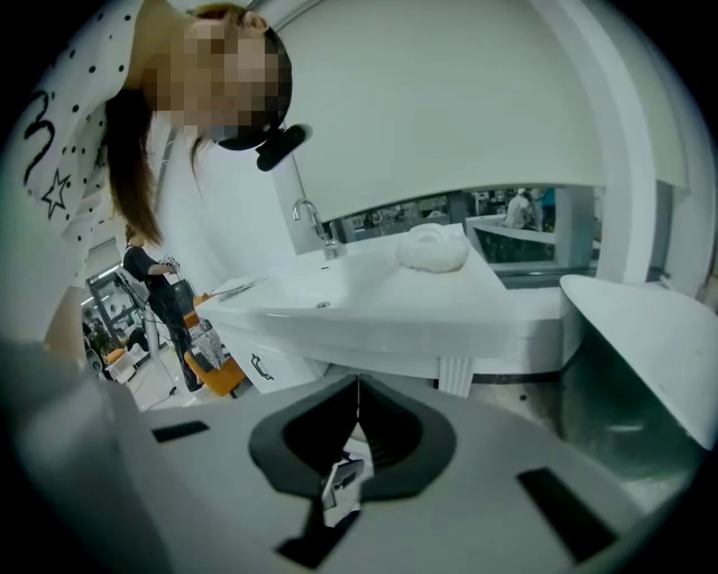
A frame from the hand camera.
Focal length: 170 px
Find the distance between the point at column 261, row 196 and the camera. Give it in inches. 30.3 inches
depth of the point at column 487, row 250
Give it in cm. 117.6 centimetres
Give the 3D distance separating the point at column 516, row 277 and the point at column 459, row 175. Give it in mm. 625 millimetres
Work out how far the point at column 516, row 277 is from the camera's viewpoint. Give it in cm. 71.9 centimetres
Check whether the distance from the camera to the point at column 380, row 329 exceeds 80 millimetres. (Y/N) Y
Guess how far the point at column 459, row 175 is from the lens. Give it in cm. 54.6 centimetres
